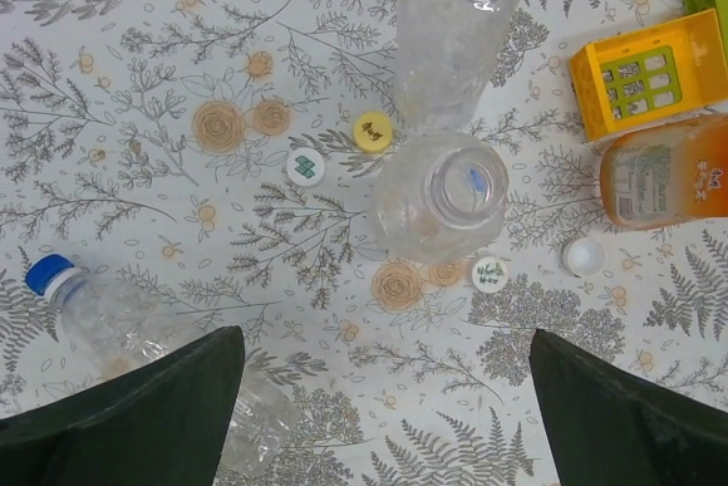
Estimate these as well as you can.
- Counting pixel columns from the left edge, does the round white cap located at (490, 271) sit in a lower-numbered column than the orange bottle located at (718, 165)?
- Yes
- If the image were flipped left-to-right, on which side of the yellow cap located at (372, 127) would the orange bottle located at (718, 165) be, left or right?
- Left
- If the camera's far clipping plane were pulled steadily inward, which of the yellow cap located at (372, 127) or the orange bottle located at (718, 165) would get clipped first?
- The yellow cap
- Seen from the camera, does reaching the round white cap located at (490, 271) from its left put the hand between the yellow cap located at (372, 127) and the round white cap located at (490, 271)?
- Yes
